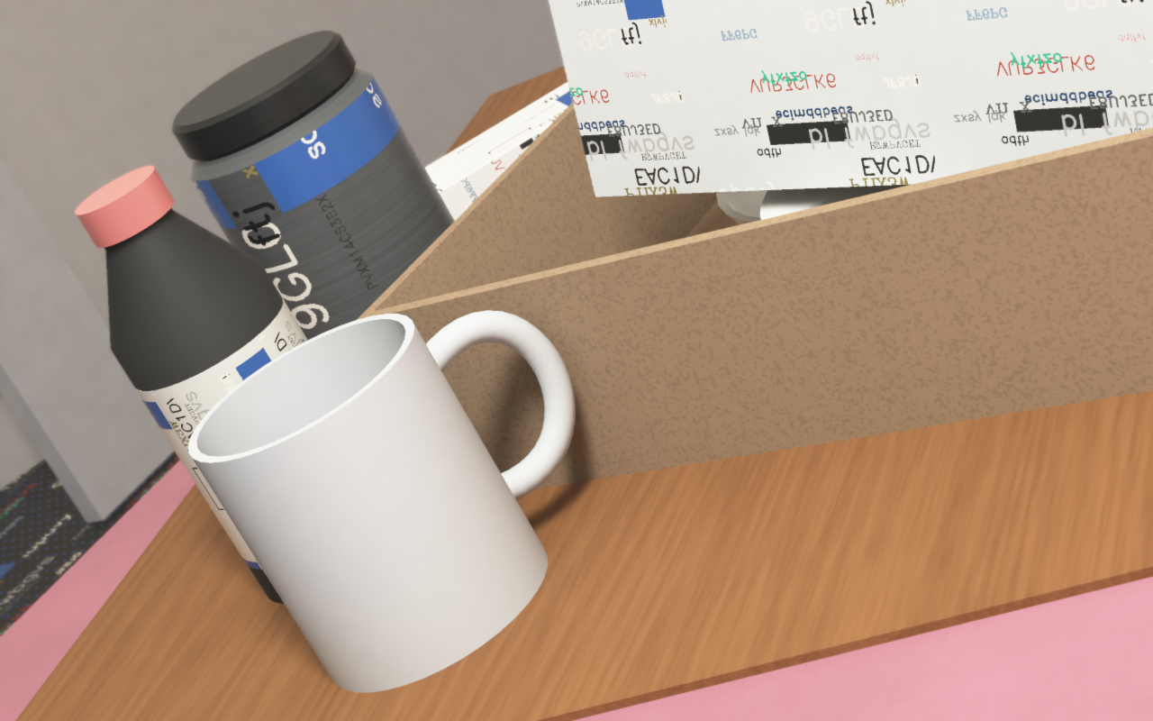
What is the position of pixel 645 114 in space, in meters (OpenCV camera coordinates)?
(0.022, -0.080, 0.795)

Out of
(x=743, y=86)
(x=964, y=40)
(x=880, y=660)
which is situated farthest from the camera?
(x=743, y=86)

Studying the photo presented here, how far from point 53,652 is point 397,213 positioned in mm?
212

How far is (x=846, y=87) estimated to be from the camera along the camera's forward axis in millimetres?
749

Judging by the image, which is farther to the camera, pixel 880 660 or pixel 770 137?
pixel 770 137

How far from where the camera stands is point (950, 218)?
674mm

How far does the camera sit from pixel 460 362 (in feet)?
2.635

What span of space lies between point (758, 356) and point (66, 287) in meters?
2.806

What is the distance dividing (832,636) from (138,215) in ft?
0.937

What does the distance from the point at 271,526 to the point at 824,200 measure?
20.6cm

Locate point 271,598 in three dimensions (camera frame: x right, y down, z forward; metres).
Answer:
(-0.106, 0.083, 0.845)

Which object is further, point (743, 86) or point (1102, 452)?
point (743, 86)

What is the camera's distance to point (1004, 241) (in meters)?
0.669

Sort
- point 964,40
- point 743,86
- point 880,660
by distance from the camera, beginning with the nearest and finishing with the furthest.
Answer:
1. point 880,660
2. point 964,40
3. point 743,86

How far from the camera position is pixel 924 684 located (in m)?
0.606

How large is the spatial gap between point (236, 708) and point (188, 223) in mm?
161

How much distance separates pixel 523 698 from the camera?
0.695 m

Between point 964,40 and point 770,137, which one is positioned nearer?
point 964,40

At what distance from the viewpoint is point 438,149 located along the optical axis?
13.422 ft

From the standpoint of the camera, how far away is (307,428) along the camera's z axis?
2.317 ft

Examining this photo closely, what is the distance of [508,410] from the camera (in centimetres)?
80.5

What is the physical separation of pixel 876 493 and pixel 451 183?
40.2 centimetres

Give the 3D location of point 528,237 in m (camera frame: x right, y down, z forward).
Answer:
(-0.017, -0.045, 0.884)
